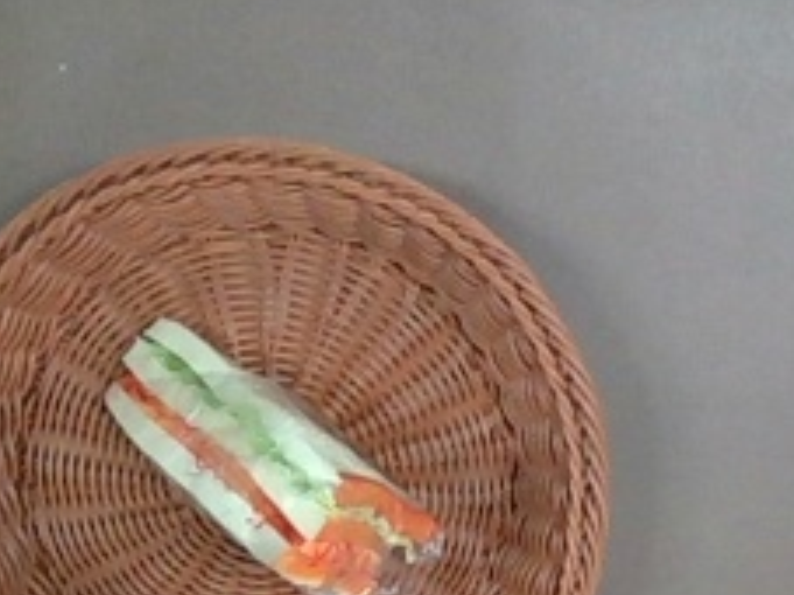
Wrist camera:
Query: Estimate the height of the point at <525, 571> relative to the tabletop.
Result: About 27 millimeters.
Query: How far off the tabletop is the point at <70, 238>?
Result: About 34 millimeters.
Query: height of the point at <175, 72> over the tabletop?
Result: About 0 millimeters.
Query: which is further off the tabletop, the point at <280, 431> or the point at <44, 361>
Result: The point at <280, 431>.
